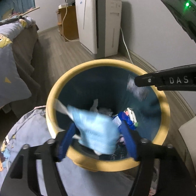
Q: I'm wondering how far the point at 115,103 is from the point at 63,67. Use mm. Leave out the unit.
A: 514
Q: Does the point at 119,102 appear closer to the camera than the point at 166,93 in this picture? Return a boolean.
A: True
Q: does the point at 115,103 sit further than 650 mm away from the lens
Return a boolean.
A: False
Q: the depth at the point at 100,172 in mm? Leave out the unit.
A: 123
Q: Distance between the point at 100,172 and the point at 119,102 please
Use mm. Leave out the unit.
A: 269
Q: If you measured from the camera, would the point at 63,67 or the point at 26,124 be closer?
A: point at 26,124
